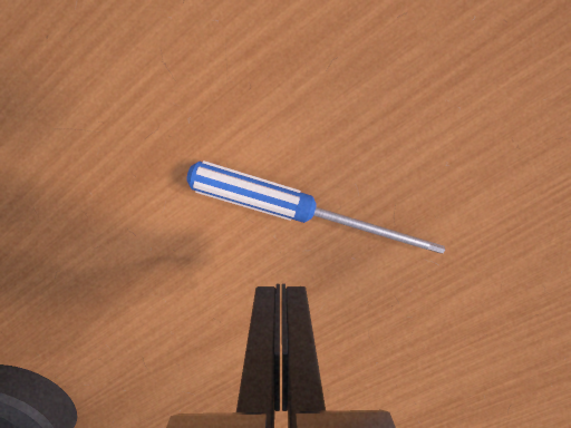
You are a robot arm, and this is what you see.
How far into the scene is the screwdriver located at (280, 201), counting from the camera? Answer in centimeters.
Roughly 12.0 centimeters from the viewpoint.
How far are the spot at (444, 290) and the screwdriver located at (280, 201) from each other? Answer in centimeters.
~12.4 centimeters
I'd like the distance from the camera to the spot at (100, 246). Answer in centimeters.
Somewhere near 14.6 centimeters.
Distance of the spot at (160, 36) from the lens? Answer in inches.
Roughly 4.3 inches from the viewpoint.
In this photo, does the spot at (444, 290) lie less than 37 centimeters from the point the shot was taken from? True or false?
True.
